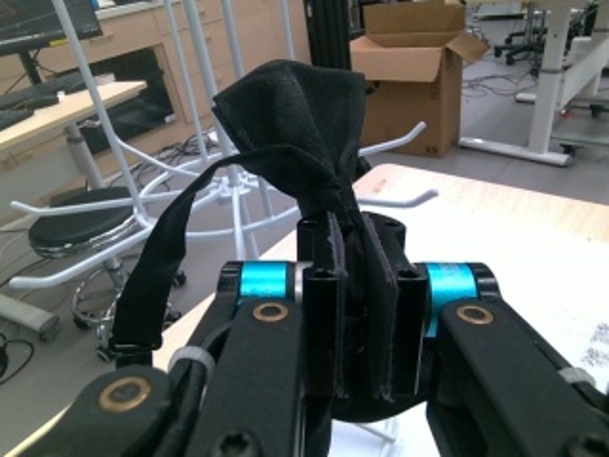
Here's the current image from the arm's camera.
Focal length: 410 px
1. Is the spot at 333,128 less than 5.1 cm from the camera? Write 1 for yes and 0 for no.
0
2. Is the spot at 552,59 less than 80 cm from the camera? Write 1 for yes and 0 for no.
0
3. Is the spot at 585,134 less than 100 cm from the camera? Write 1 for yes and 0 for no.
0
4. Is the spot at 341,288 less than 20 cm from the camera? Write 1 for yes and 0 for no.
1
